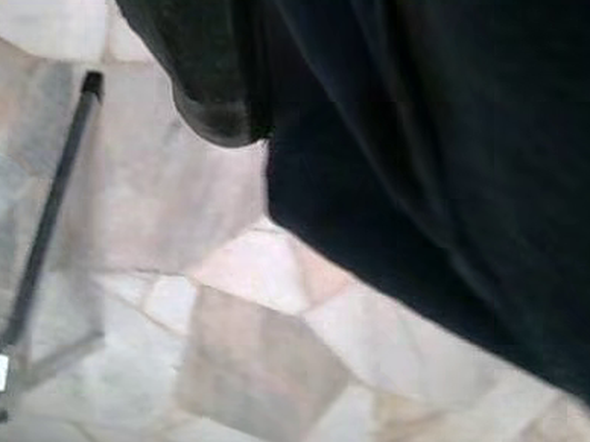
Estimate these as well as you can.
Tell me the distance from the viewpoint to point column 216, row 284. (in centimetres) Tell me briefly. In this image, the depth of point column 216, row 284 is roughly 88.7 centimetres.
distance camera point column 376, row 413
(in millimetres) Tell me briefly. In this image, the depth of point column 376, row 413 is roughly 999 millimetres.
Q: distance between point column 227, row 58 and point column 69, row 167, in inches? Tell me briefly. Going straight from point column 227, row 58 to point column 69, row 167 covers 25.3 inches.
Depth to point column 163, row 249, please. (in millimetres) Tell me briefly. The distance from the camera to point column 163, row 249 is 862 millimetres.
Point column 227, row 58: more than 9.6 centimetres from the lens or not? no
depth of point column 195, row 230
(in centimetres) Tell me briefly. Seen from the camera, point column 195, row 230 lies at a depth of 84.9 centimetres.
